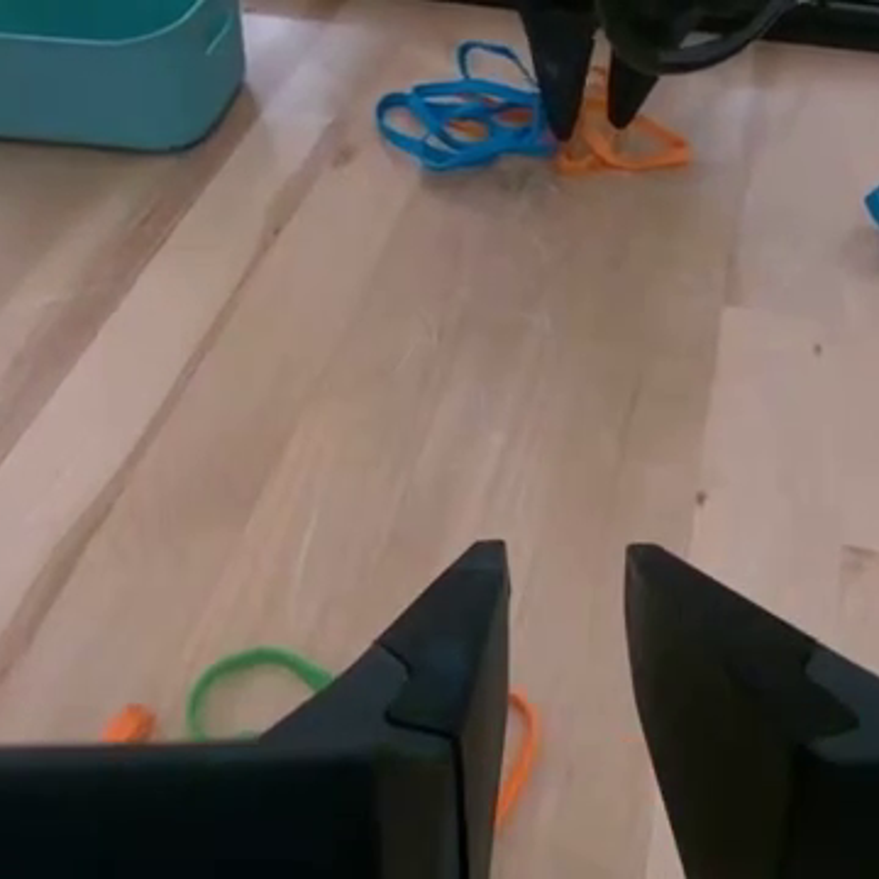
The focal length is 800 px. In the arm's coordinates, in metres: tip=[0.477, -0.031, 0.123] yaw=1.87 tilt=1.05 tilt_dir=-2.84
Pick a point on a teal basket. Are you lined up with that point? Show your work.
Teal basket: at (67, 72)
Spot straight below the gripper: (536, 815)
Gap right in the picture ≈ -0.194 m
Gap up in the picture ≈ 0.281 m
Picture right, in the arm's axes = (cos(yaw), sin(yaw)) = (cos(1.87), sin(1.87)) = (-0.295, 0.956)
Picture up, in the arm's axes = (-sin(yaw), cos(yaw)) = (-0.956, -0.295)
Move = gap right × picture right + gap up × picture up = -0.194 × (-0.295, 0.956) + 0.281 × (-0.956, -0.295) = (-0.211, -0.268) m
New position = tip + move = (0.477, -0.031) + (-0.211, -0.268) = (0.266, -0.299) m
Distance to move = √((-0.211)² + (-0.268)²) = 0.341 m
Lined up (within 0.02 m)? 0.341 ≥ 0.02, so no
